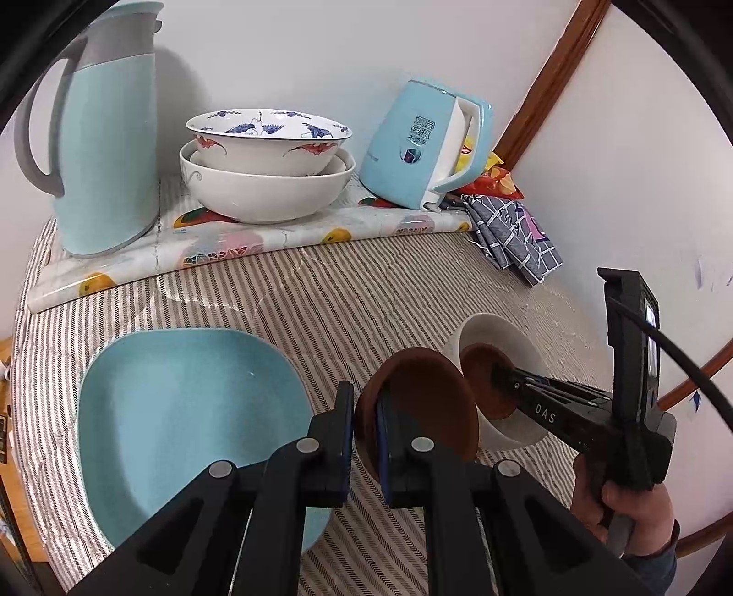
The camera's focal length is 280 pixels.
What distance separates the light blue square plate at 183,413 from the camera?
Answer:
14.1 cm
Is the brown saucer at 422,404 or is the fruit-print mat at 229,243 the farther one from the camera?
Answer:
The fruit-print mat
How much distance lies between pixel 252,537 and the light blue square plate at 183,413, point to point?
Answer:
13.1 cm
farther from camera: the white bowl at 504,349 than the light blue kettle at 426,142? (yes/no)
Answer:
No
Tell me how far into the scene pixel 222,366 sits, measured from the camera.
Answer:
16.3 cm
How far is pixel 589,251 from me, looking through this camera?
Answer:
53.3 cm
